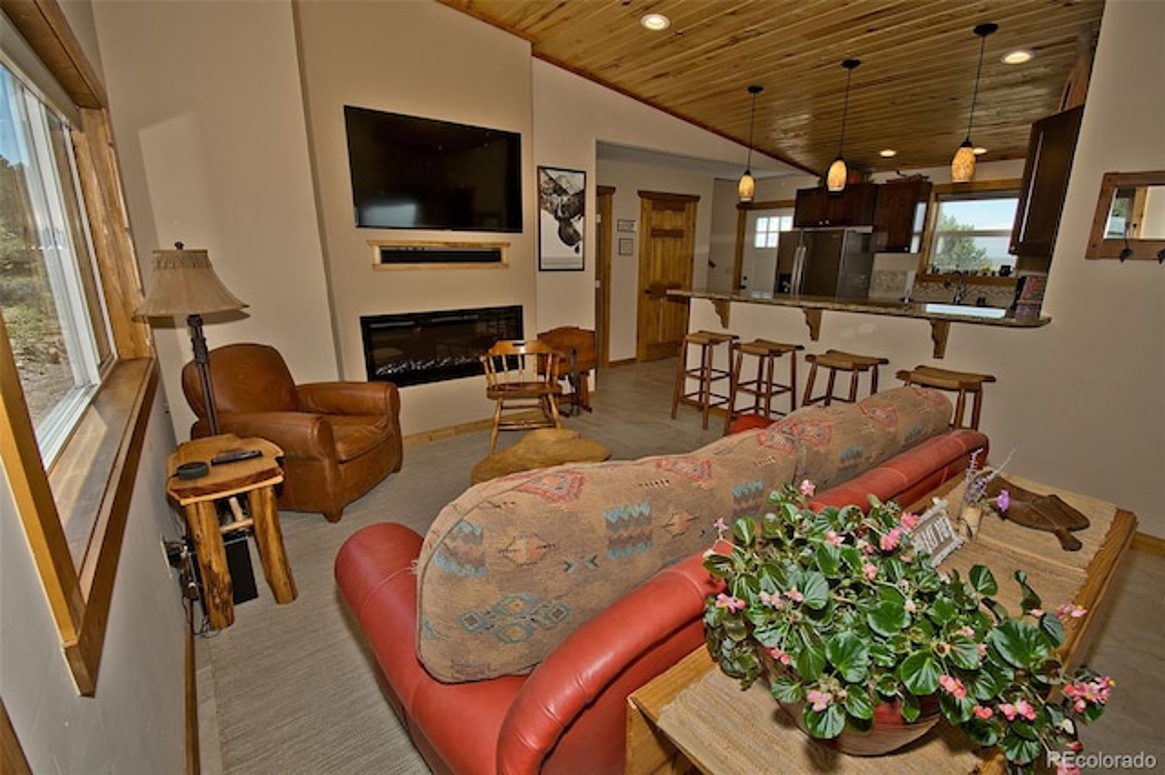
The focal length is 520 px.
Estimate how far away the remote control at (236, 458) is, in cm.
209.9
